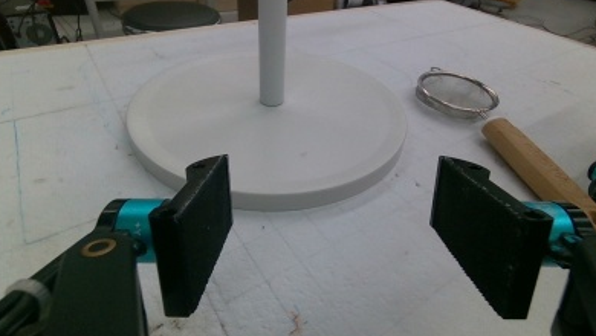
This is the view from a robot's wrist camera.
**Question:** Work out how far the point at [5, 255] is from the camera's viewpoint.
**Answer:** About 156 mm

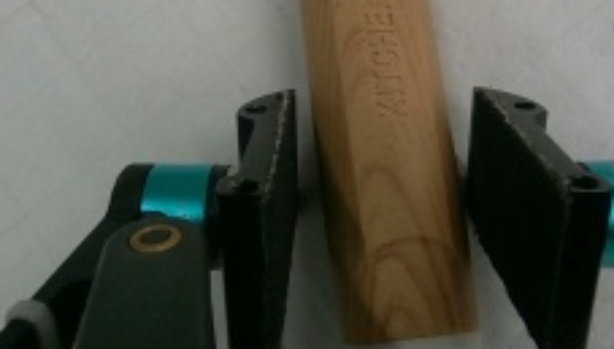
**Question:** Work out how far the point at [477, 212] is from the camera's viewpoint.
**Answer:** About 89 mm

